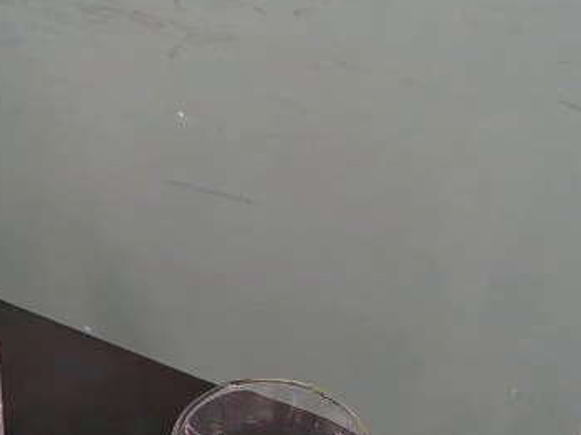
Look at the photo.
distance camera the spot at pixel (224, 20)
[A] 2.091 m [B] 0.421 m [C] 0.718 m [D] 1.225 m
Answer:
C
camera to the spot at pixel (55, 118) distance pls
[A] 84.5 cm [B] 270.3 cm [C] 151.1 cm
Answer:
A
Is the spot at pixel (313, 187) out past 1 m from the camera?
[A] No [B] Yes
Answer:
A
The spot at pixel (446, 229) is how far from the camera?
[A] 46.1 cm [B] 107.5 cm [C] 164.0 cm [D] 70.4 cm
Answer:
D
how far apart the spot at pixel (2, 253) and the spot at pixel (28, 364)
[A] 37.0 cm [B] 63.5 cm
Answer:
B
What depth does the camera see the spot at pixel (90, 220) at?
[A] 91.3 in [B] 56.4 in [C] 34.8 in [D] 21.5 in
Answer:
C
